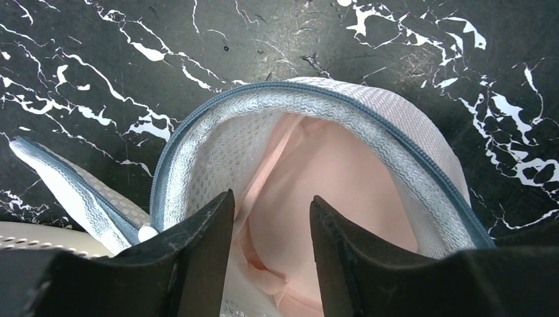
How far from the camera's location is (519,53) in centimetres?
19.6

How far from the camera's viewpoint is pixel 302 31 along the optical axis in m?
0.205

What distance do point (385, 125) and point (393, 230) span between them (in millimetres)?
129

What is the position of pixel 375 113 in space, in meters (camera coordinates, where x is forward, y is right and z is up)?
(0.085, 0.030, 0.014)

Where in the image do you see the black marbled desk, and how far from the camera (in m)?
(99, 39), 0.218 m

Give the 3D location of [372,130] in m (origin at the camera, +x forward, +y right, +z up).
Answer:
(0.087, 0.030, 0.009)

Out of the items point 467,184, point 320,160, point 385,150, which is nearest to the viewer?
point 385,150

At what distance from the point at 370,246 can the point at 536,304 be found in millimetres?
48

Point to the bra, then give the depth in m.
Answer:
(336, 179), 0.195 m

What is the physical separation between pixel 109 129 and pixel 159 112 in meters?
0.048

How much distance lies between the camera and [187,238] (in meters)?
0.083

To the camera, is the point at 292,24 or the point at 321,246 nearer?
the point at 321,246

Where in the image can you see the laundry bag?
(422, 126)

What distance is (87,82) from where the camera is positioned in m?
0.228

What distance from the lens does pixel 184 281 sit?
0.230 feet

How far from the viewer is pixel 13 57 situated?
0.228 meters

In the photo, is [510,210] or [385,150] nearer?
[385,150]

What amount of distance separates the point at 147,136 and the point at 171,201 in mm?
136

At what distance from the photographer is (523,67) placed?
198 mm

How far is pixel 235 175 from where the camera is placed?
5.48 inches
